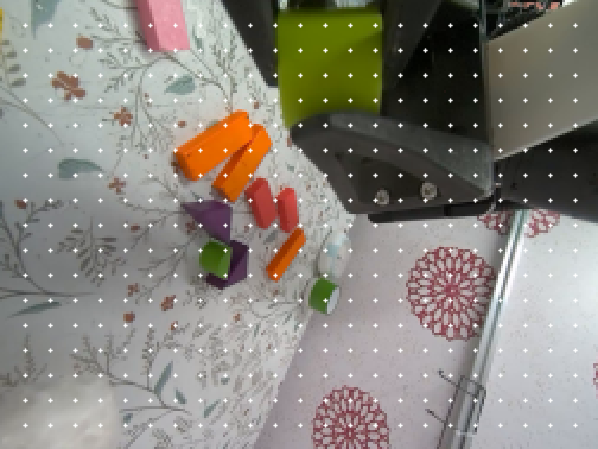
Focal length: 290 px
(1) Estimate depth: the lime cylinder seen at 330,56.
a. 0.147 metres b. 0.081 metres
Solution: b. 0.081 metres
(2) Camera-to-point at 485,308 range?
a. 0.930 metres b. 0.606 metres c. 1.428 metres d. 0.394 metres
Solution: b. 0.606 metres
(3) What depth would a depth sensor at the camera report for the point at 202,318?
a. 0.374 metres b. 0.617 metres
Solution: a. 0.374 metres
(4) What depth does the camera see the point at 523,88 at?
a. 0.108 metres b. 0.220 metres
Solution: a. 0.108 metres
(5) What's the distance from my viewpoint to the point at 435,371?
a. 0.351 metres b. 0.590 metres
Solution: b. 0.590 metres
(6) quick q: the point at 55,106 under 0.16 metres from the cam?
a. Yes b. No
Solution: b. No
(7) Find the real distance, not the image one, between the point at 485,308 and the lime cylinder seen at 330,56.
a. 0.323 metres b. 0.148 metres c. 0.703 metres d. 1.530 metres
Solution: c. 0.703 metres
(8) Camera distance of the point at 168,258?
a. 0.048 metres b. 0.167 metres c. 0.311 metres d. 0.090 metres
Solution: c. 0.311 metres
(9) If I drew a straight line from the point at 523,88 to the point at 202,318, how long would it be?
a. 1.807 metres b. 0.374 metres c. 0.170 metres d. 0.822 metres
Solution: b. 0.374 metres
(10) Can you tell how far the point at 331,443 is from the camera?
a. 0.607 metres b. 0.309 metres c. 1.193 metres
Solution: a. 0.607 metres
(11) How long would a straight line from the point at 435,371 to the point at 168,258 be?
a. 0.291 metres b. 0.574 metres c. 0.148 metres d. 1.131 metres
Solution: b. 0.574 metres
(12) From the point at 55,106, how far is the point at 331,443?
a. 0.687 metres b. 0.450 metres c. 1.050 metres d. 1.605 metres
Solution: a. 0.687 metres
